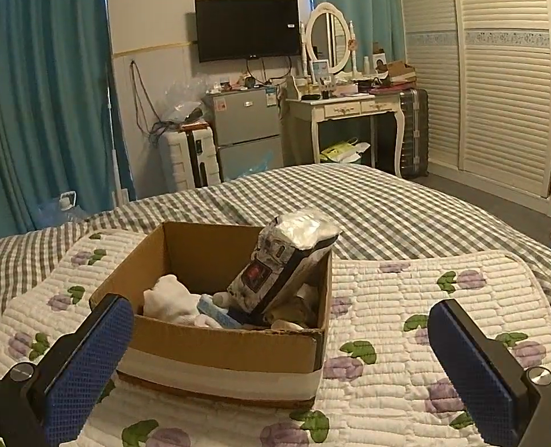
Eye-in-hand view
Operator: Looking at this photo, what's the depth of the dressing table at pixel [341, 109]?
A. 2.16 m B. 3.52 m
Robot: A. 2.16 m
Operator: Find the distance between the small fridge at pixel [246, 132] and the camera.
A. 4.27 m B. 2.02 m C. 9.04 m D. 19.15 m
Robot: B. 2.02 m
Operator: Camera distance of the flowered quilt at pixel [340, 440]?
A. 0.41 m B. 0.27 m
Robot: B. 0.27 m
Operator: Between the white soft toy at pixel [171, 295] and the small fridge at pixel [246, 132], how far is it?
A. 1.74 m B. 2.73 m C. 4.29 m D. 6.72 m
Robot: A. 1.74 m
Operator: which one closer to camera, the white wardrobe at pixel [483, 40] or the brown cardboard box at pixel [220, 352]?
A. the brown cardboard box B. the white wardrobe
Robot: A. the brown cardboard box
